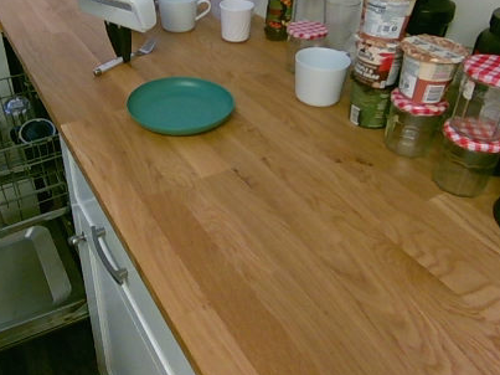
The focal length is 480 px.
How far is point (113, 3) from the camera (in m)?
0.96
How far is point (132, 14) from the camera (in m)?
0.94
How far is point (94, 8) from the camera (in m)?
1.01
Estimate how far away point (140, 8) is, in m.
0.91
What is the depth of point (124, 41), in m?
1.01
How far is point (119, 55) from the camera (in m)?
1.06
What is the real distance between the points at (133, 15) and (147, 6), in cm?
3.4
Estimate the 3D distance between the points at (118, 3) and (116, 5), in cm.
1.2
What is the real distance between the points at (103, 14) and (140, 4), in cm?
12.3
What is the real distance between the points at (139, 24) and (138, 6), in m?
0.04
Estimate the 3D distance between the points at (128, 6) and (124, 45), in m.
0.11
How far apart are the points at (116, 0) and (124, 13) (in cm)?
3.0
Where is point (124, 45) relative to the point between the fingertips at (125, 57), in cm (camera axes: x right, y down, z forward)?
0.3, -2.0, -4.4
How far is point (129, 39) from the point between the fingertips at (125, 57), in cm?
5.7
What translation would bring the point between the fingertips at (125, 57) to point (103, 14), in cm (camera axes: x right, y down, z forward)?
-3.7, -8.0, -6.9
